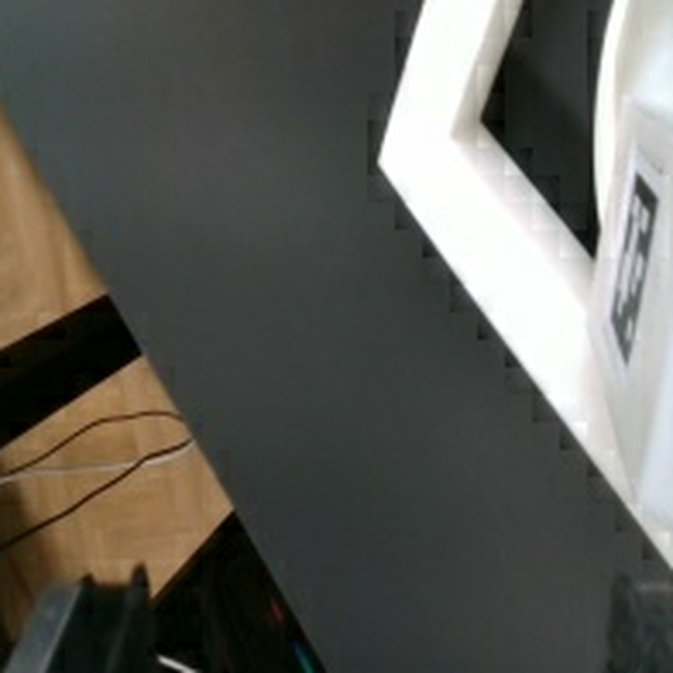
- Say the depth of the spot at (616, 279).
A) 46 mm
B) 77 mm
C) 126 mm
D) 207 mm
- C
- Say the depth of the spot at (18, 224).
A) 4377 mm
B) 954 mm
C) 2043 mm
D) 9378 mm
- C
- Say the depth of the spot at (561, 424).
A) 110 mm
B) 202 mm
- B
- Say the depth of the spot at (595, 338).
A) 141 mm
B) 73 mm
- A
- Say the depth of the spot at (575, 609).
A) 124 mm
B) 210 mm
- B
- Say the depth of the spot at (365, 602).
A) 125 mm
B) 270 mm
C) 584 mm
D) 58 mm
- B
